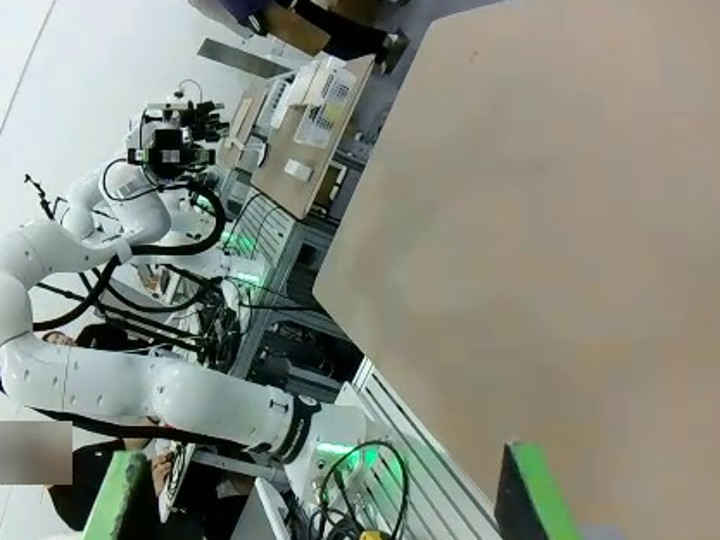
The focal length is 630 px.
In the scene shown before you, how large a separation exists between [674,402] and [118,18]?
3.562 metres

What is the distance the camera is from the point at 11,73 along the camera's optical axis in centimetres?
307.7

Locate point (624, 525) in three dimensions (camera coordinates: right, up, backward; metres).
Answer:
(0.209, -0.194, -0.428)

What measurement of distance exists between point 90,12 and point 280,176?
1890 millimetres

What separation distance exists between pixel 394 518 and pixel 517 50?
73.7 centimetres

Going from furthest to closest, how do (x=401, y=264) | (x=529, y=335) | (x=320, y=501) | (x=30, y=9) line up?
(x=30, y=9), (x=320, y=501), (x=401, y=264), (x=529, y=335)

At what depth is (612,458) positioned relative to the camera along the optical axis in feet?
1.536

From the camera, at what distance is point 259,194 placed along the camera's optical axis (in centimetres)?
247.3

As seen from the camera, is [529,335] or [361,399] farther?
[361,399]

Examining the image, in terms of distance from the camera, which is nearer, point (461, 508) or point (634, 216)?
point (634, 216)

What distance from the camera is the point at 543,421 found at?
557 mm

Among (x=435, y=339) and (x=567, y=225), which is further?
(x=435, y=339)

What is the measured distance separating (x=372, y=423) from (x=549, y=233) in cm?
59.2

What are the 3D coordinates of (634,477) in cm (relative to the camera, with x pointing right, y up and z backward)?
(21.8, -15.9, -44.1)

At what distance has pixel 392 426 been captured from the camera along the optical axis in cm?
106.1

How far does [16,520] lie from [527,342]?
2708 mm

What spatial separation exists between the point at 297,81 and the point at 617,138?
83.60 inches

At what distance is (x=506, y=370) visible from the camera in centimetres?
63.5

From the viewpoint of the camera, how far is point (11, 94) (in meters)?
3.117

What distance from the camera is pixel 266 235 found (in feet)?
7.190

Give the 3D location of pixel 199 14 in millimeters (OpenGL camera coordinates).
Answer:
(-908, 1499, -3353)

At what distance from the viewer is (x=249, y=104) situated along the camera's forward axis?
3.060m

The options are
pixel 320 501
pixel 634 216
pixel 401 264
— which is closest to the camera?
pixel 634 216
